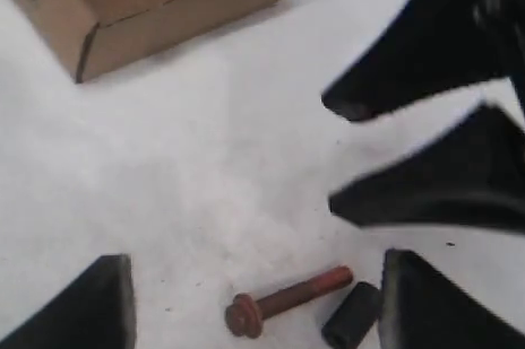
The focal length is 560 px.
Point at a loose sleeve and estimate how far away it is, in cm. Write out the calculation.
Location: (350, 316)
Edge pixels: (338, 306), (369, 329)
Size in the image = √((369 - 338)² + (329 - 306)²) = 39 px
True size ≈ 1.8 cm
Distance from the camera = focal length · true size / size in the image = 560 · 1.8 / 39 = 25.8 cm
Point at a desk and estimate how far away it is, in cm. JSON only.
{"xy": [36, 184], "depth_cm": 24.8}
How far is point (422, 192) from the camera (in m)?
0.199
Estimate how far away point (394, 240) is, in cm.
31.7
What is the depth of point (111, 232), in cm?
25.2
